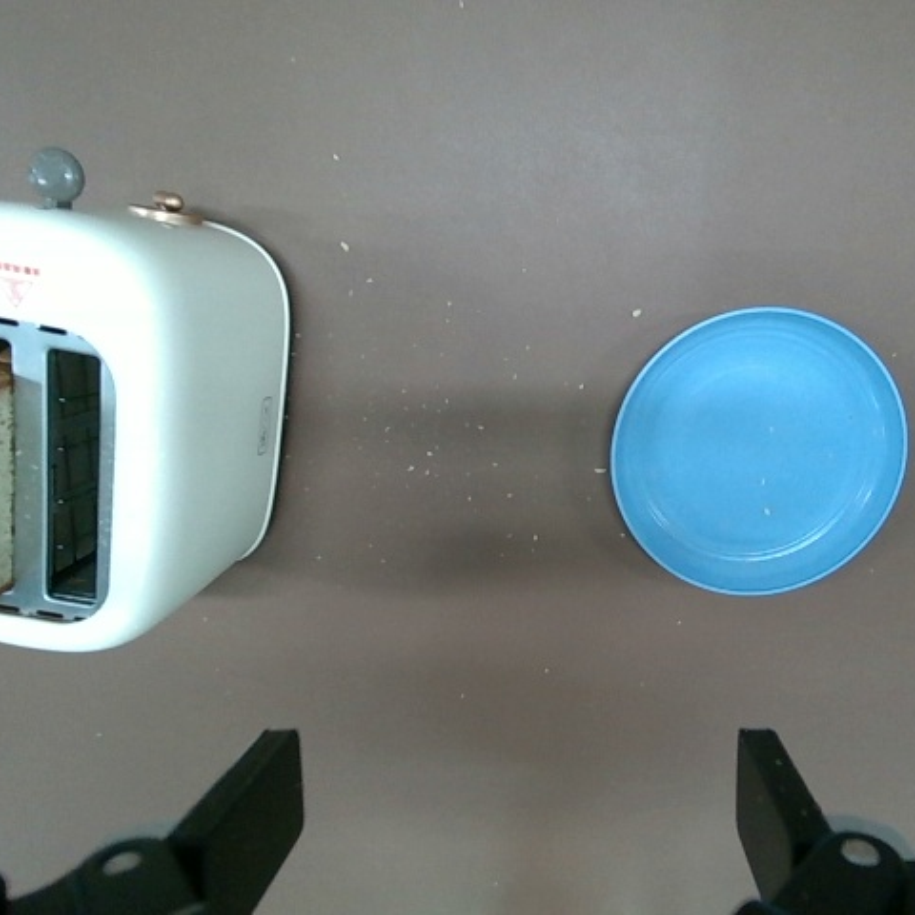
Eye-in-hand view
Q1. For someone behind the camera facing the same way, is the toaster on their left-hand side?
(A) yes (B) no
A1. A

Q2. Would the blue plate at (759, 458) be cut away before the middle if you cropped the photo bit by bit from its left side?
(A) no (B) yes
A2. A

